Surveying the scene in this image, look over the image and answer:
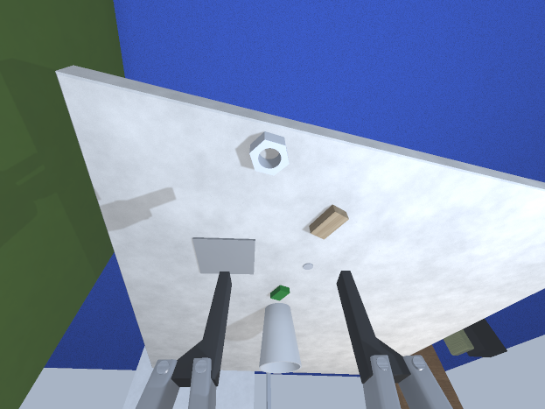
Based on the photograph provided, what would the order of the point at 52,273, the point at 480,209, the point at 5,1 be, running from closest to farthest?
the point at 480,209 → the point at 5,1 → the point at 52,273

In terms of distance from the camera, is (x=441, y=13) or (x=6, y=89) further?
(x=441, y=13)

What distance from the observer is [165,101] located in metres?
0.221

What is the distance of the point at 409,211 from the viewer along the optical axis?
1.079ft

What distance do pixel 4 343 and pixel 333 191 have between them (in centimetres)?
90.4

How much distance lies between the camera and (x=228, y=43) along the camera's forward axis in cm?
86.4

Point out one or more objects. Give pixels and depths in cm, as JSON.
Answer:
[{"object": "tile", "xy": [225, 255], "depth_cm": 38.0}, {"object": "nut", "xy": [267, 163], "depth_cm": 25.8}, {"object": "cup", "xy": [279, 341], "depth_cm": 44.0}, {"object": "block", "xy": [328, 222], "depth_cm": 31.7}, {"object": "coin", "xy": [308, 266], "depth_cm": 41.1}]

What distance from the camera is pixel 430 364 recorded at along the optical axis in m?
1.931

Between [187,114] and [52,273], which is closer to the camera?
[187,114]

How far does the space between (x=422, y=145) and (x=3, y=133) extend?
4.985 feet

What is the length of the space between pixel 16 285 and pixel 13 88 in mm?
483

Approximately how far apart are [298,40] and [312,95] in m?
0.208

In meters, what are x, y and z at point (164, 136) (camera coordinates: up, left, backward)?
(0.073, 0.116, -0.244)

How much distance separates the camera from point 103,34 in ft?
2.487

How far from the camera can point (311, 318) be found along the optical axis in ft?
1.852

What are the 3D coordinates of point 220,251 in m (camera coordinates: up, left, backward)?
(-0.078, 0.087, -0.373)

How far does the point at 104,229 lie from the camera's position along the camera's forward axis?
0.972 meters

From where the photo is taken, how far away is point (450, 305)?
1.766 ft
